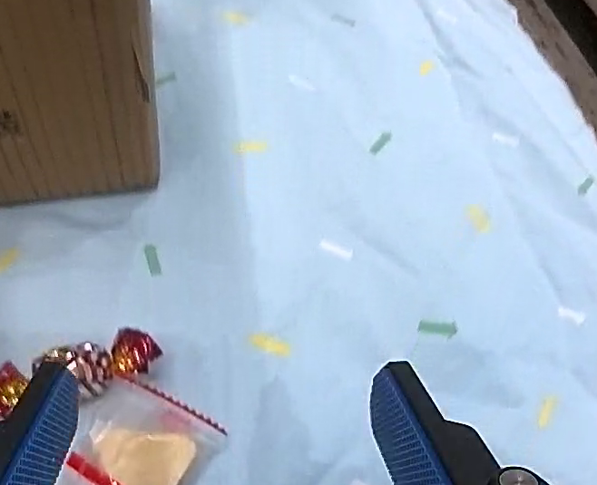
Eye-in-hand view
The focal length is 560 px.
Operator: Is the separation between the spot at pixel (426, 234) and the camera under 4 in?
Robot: no
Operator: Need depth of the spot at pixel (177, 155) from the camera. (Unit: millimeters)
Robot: 240
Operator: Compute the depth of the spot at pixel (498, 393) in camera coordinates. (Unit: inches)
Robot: 7.9
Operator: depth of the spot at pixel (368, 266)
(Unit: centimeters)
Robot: 22.3
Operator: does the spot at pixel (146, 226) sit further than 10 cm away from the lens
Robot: yes
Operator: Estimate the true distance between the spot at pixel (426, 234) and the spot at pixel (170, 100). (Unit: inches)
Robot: 5.3
